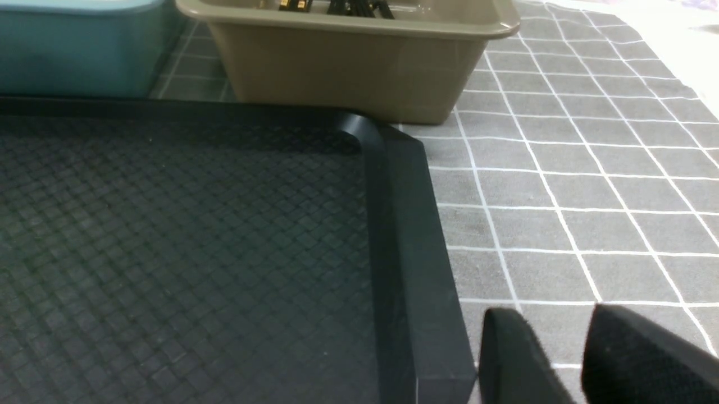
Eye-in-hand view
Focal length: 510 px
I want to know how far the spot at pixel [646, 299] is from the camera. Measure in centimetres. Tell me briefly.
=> Around 27.9 cm.
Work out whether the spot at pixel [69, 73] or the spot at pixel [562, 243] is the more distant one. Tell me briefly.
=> Probably the spot at pixel [69, 73].
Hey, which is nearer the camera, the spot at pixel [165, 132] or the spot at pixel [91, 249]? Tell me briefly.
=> The spot at pixel [91, 249] sits closer.
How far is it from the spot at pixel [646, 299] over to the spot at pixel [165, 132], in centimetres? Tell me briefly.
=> Somewhere around 31.7 cm.
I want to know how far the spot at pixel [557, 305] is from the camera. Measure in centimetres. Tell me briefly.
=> Around 27.2 cm.
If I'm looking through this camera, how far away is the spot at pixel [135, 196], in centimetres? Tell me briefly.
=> The camera is 30.3 cm from the spot at pixel [135, 196].
